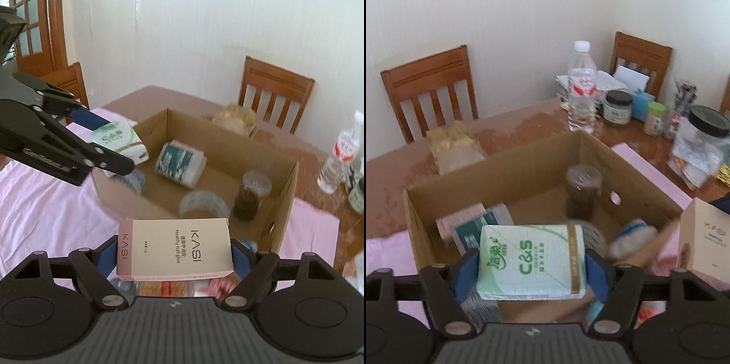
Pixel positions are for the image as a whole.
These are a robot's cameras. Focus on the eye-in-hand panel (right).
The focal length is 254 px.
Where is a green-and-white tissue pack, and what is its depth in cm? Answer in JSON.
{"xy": [532, 264], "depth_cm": 13.3}
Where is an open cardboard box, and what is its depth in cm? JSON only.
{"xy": [535, 169], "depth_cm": 39.6}
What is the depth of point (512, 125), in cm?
62.0
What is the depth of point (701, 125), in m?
0.35
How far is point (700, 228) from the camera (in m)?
0.15
